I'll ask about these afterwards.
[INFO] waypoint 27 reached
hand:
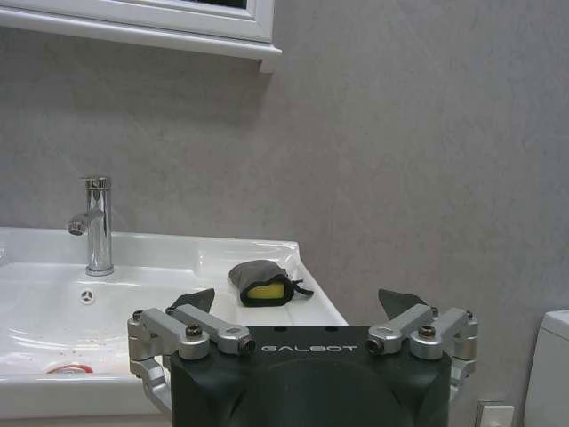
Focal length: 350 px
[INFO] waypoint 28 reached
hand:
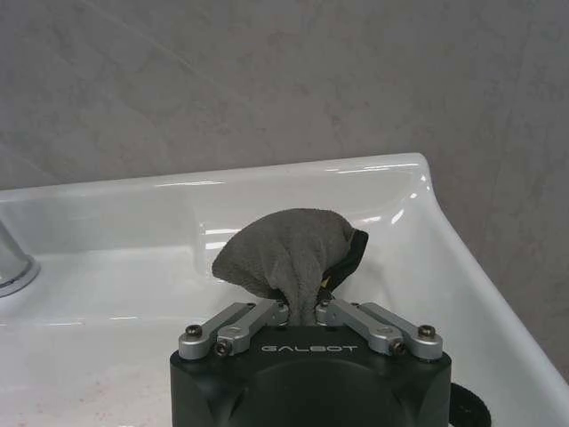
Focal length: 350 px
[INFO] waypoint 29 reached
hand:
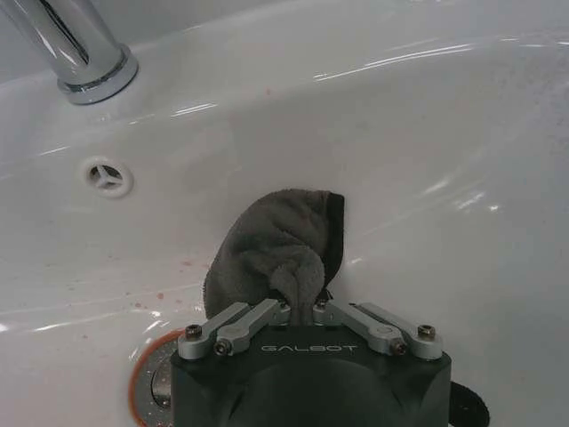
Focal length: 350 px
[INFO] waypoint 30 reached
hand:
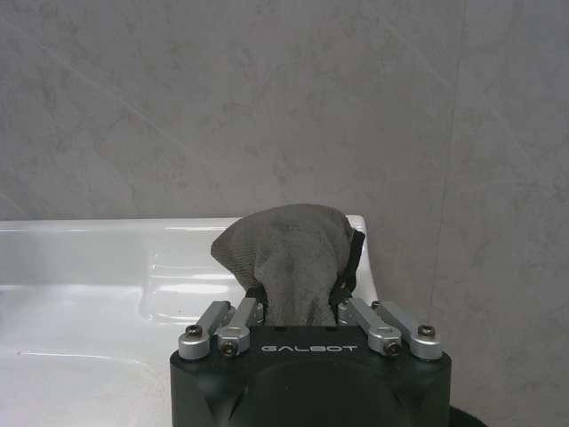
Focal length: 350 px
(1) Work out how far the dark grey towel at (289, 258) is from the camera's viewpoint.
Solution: 191 mm
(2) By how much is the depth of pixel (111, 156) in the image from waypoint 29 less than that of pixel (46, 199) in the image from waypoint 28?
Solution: 146 mm
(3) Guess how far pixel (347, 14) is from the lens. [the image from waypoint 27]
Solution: 747 mm
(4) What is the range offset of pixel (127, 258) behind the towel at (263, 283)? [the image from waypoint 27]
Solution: 151 mm
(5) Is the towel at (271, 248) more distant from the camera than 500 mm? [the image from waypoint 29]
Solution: no
